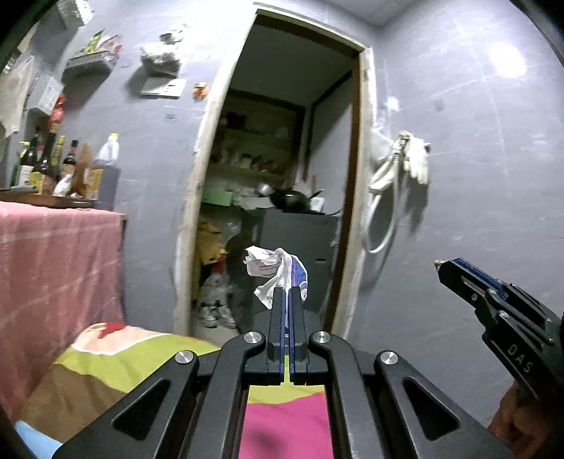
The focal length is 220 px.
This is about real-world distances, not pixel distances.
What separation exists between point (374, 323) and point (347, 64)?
173.4cm

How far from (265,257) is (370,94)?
3.800 ft

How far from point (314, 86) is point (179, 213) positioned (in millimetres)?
1733

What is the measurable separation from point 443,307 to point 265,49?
1.851 metres

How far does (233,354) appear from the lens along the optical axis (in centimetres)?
6.7

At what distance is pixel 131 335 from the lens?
0.311 m

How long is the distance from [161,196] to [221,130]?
148.3 cm

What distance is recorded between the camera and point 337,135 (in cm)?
149.3

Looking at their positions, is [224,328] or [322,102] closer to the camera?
[224,328]

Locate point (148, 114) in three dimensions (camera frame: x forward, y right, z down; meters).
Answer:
(0.606, -0.481, -0.423)

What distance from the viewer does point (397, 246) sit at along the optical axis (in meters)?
0.840

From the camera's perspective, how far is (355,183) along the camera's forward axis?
0.964 metres

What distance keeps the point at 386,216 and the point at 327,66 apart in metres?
1.311

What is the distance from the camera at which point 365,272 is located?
0.926 meters

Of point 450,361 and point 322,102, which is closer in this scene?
point 450,361

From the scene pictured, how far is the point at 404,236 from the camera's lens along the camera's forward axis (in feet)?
2.657

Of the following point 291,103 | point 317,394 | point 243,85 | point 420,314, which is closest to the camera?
point 317,394

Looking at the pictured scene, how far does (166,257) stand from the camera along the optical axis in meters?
0.670

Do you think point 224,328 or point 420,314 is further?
point 224,328

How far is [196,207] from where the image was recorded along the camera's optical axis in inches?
28.36

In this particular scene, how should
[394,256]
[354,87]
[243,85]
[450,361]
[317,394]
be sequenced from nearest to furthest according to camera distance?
[317,394] → [450,361] → [394,256] → [354,87] → [243,85]

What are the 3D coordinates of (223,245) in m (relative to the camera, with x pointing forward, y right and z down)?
(1.741, -0.479, 0.128)

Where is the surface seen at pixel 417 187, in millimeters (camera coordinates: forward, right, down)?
(762, 555, -177)
